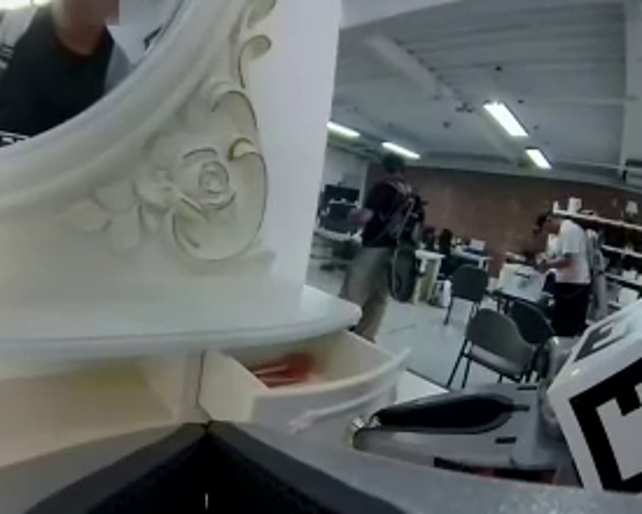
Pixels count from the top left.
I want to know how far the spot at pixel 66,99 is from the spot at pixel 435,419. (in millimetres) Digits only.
376
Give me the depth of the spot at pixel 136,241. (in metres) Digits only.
0.285
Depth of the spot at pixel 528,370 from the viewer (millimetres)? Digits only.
2274
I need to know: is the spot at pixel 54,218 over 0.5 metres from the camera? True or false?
False.
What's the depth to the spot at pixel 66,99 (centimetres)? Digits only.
22.5
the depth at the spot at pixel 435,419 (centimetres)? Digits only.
24.1
